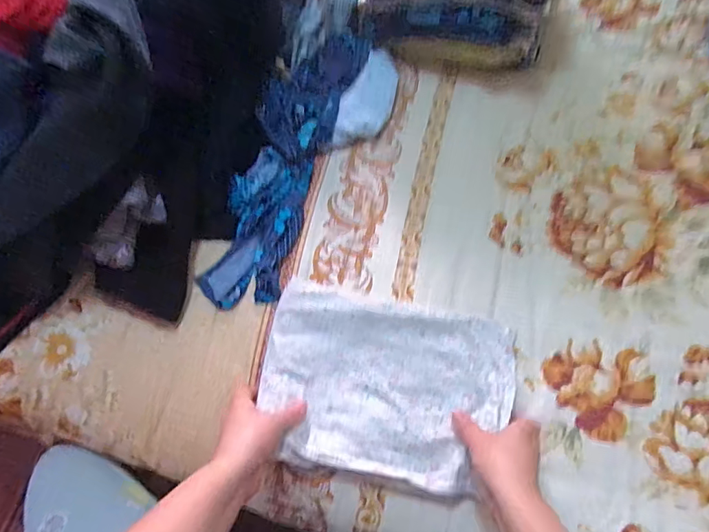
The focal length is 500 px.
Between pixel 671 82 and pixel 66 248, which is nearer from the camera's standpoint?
pixel 66 248

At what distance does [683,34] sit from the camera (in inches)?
31.61

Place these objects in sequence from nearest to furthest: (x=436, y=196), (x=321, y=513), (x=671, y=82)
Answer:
(x=321, y=513), (x=436, y=196), (x=671, y=82)

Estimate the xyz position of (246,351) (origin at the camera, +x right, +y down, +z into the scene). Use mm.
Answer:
(-123, 96, 557)

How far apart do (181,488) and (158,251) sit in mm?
288

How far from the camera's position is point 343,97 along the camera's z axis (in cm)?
70.2

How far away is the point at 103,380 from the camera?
53.0 centimetres

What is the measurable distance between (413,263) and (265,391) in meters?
0.24

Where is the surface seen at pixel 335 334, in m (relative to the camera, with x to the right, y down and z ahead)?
(-0.022, 0.075, 0.551)

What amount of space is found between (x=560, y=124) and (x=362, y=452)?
1.735 feet

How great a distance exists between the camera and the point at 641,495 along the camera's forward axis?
520 millimetres

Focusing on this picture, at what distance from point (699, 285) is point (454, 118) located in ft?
1.19

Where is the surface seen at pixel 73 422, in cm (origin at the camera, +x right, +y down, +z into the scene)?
(-31.1, 17.4, 52.5)

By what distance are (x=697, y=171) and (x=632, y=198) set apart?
0.10 m

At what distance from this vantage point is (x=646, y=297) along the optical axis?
624 millimetres

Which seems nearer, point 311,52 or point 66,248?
point 66,248

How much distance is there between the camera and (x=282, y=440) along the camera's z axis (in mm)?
472

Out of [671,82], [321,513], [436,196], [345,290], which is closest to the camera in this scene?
[321,513]

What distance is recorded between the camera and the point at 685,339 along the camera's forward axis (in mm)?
595

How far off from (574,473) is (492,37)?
0.54m

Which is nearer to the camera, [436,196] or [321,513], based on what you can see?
[321,513]

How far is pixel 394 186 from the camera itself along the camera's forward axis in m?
0.68

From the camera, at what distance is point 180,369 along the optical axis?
0.54 m
